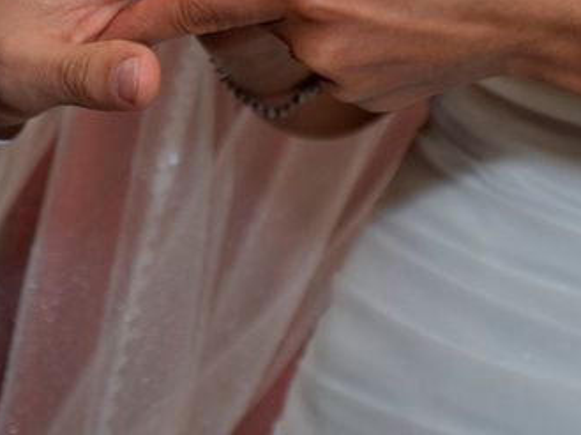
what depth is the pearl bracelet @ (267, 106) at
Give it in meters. Estimated at 0.804m.
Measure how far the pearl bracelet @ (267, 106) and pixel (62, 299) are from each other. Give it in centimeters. The distance is about 10.5cm.
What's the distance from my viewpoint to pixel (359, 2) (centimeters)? Pixel (359, 2) sits about 63.5cm away.
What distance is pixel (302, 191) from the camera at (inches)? I'd say 32.9in.
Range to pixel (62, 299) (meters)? Pixel (62, 299) sits about 0.787m away.
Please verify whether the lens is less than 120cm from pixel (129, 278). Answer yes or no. yes
